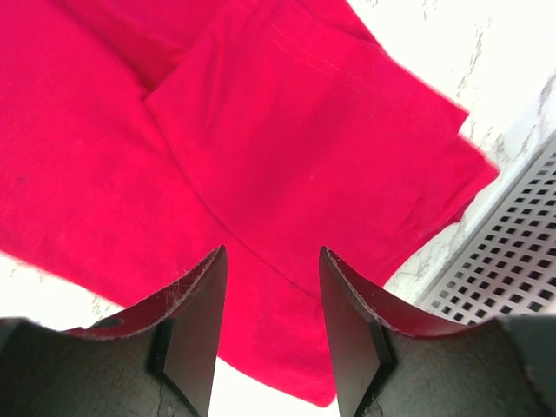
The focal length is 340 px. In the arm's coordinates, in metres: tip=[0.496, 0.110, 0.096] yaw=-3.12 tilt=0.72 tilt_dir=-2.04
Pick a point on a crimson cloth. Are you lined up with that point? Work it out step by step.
Crimson cloth: at (175, 129)
Going straight down, the gripper lands at: (227, 215)
Error right in the picture ~ -0.029 m
Error up in the picture ~ 0.054 m
Picture right, in the arm's axes = (cos(yaw), sin(yaw)) = (cos(-3.12), sin(-3.12)) = (-1.000, -0.022)
Picture up, in the arm's axes = (-sin(yaw), cos(yaw)) = (0.022, -1.000)
Move = error right * picture right + error up * picture up = -0.029 * (-1.000, -0.022) + 0.054 * (0.022, -1.000) = (0.030, -0.053) m
Goal = tip + move = (0.496, 0.110) + (0.030, -0.053) = (0.526, 0.057) m
Length of the move = sqrt(0.030**2 + (-0.053)**2) = 0.061 m
Lined up (within 0.02 m)? 0.061 >= 0.02, so no
